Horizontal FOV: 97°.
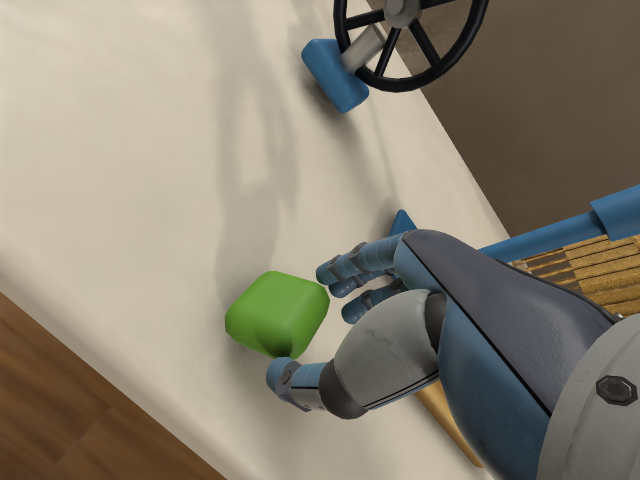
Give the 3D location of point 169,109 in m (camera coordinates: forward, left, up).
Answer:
(0.203, 0.108, 0.093)

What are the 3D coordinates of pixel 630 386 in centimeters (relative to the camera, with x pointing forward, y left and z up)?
(3.6, -4.0, -1.9)

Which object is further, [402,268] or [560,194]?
[560,194]

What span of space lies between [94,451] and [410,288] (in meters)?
0.903

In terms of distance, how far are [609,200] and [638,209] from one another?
0.066 ft

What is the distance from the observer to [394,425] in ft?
0.794

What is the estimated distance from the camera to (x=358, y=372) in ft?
0.266

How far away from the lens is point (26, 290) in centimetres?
12.3

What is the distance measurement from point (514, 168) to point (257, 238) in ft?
6.793

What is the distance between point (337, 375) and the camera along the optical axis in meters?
0.087

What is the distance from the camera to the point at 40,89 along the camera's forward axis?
0.150m

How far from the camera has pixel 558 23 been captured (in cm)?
138.5

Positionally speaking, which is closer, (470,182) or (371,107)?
(371,107)

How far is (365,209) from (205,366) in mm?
253

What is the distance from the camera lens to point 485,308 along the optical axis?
63 millimetres

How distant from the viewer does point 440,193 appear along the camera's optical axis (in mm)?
616

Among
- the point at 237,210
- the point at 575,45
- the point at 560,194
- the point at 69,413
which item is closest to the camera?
the point at 237,210

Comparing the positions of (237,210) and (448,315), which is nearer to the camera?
(448,315)

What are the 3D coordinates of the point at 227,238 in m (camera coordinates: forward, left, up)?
(0.196, 0.064, 0.001)

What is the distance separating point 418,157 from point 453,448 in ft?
1.652

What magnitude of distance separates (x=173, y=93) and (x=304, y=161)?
129 mm

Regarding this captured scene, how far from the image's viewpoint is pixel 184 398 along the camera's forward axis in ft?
0.472

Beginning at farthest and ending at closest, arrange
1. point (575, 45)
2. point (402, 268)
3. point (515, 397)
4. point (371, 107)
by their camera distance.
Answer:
point (575, 45) → point (371, 107) → point (402, 268) → point (515, 397)
